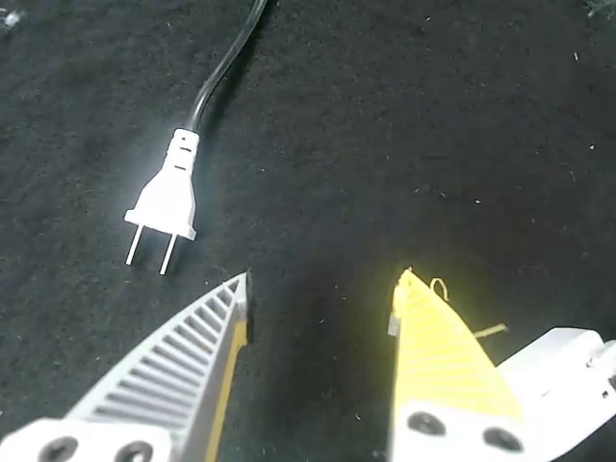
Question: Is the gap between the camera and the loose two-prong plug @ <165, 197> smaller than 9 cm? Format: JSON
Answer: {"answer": false}

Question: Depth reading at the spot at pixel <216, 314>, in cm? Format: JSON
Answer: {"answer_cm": 10.8}

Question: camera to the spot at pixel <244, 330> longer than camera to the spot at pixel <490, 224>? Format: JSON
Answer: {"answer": false}

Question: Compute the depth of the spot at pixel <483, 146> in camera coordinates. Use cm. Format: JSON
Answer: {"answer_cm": 18.7}

